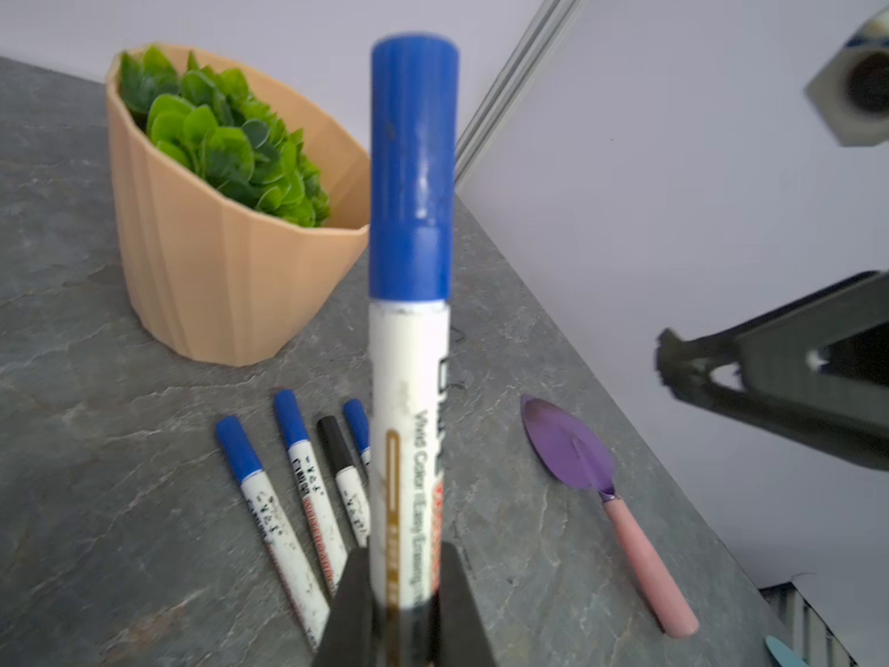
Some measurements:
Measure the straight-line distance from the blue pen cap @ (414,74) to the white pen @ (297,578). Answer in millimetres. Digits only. 202
